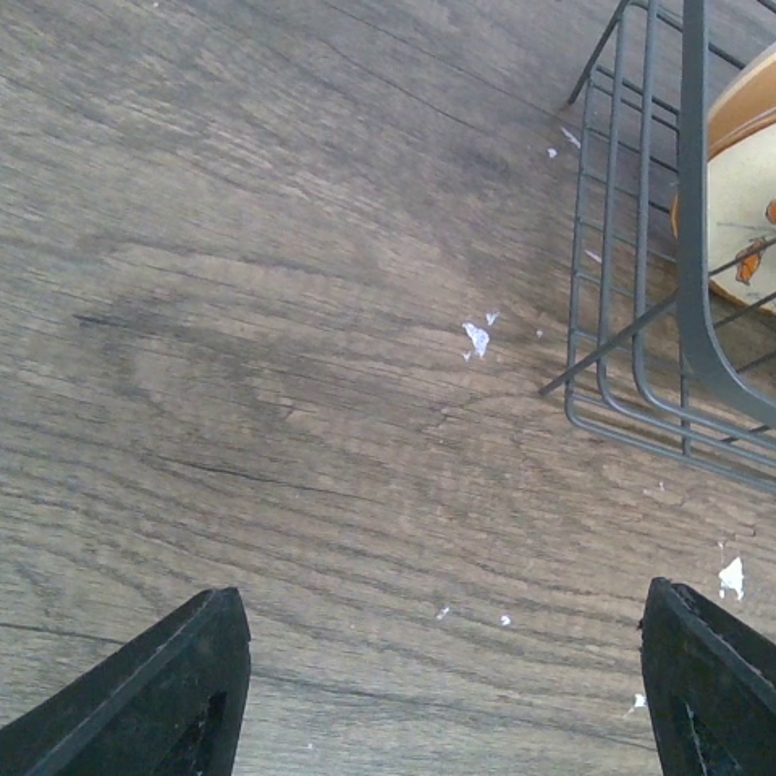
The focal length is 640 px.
1. How far do I need to slide sideways to line up with the dish rack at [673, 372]? Tell me briefly.
Close to 0.115 meters right.
2. How far must the end effector move forward until its tips are level with the dish rack? Tell me briefly.
Approximately 0.220 meters.
